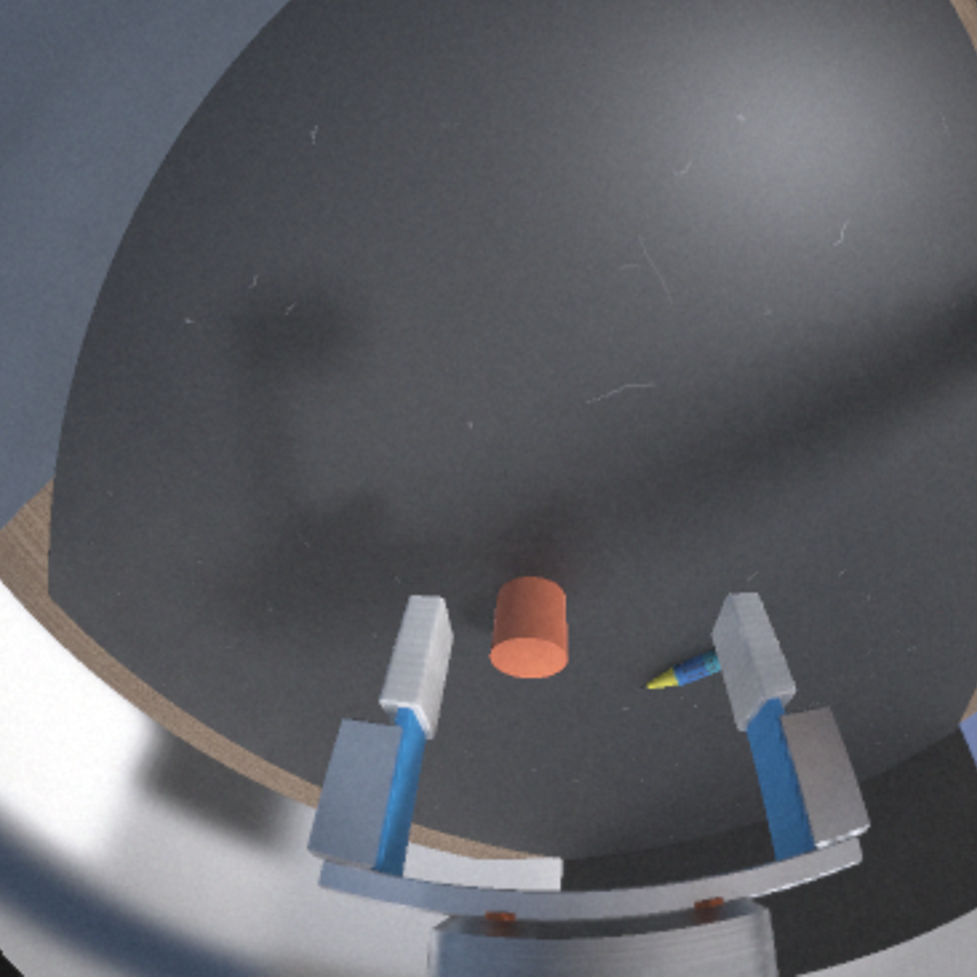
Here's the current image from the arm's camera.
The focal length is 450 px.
Tell me the sideways offset of the point at (273, 148) relative to the end effector. [cm]
=> 11.0 centimeters to the left.
Tell me the sideways offset of the marker relative to the end effector. [cm]
=> 7.9 centimeters to the right.
Tell me the sideways offset of the cylinder relative to the end effector. [cm]
=> 1.8 centimeters to the left.
Tell me the sideways offset of the point at (930, 468) relative to the end effector. [cm]
=> 19.7 centimeters to the right.
Tell me the sideways offset of the point at (172, 156) relative to the end effector. [cm]
=> 16.3 centimeters to the left.
